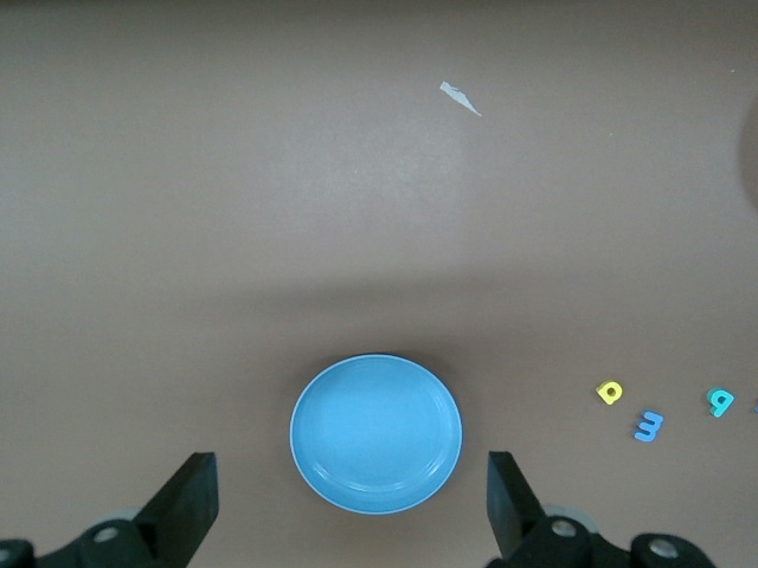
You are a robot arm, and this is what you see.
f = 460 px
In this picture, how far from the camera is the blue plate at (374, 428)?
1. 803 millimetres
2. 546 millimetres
2
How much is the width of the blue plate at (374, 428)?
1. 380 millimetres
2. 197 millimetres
2
